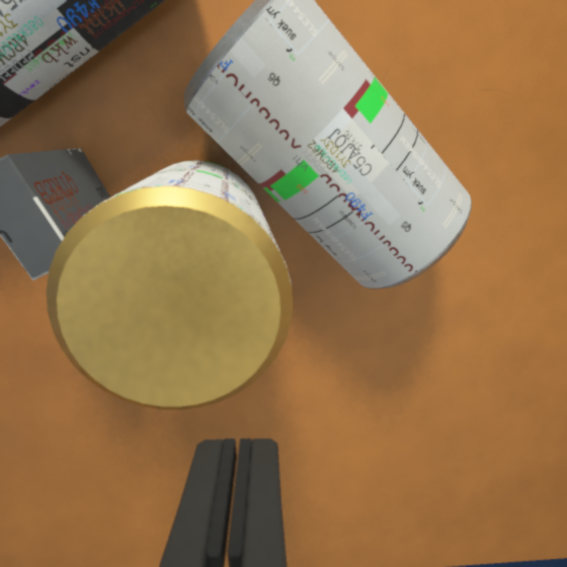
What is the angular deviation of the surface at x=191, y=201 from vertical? ~45°
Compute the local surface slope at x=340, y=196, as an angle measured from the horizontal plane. ~23°
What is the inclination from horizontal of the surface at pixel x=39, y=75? ~69°
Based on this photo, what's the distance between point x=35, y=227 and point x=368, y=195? ~12.1 cm
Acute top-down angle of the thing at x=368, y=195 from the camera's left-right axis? ~45°
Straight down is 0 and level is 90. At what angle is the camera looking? ~20°
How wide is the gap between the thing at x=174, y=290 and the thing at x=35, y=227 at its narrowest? ~0.5 cm
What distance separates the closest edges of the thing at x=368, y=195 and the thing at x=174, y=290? ~0.5 cm
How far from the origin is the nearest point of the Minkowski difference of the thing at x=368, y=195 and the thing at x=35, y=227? ~5.6 cm
